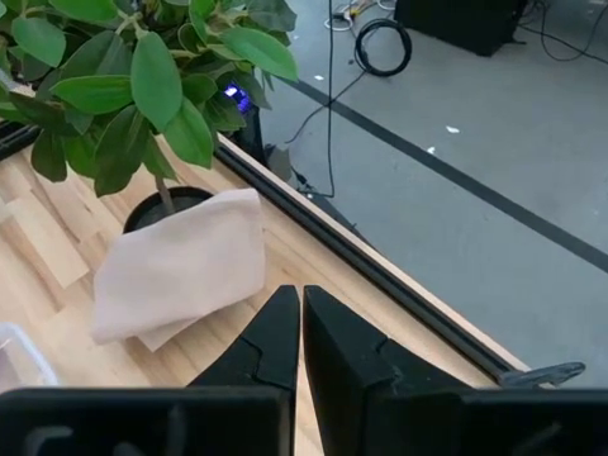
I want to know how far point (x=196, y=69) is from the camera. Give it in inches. 9.6 in.
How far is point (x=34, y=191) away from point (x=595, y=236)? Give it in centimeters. 186.6 cm.
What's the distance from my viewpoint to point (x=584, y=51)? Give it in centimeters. 236.6 cm.
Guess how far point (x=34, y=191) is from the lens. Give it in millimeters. 612 mm.
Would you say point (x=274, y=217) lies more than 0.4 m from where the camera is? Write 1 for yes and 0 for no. 1
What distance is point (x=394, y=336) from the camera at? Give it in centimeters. 49.0 cm.
